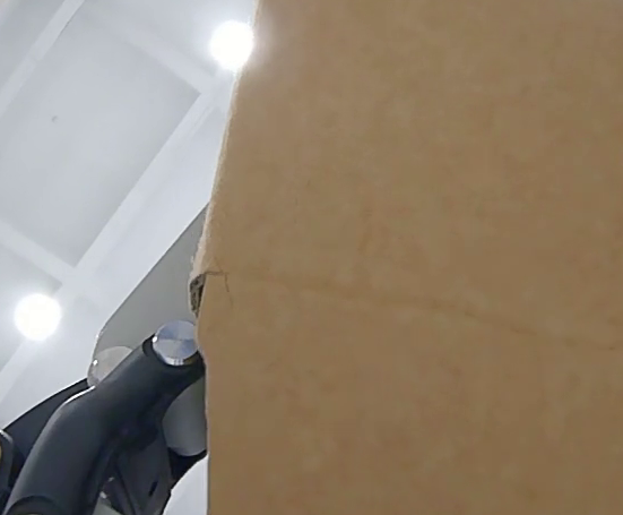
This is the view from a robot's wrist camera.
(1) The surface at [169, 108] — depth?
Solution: 2.88 metres
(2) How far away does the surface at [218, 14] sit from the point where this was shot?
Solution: 2.84 metres
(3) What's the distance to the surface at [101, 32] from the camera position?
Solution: 2.68 metres
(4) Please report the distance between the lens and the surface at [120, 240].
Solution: 2.98 metres
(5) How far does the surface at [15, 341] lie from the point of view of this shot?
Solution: 2.95 metres
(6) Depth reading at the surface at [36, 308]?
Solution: 2.93 metres
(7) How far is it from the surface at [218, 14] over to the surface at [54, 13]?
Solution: 0.87 metres
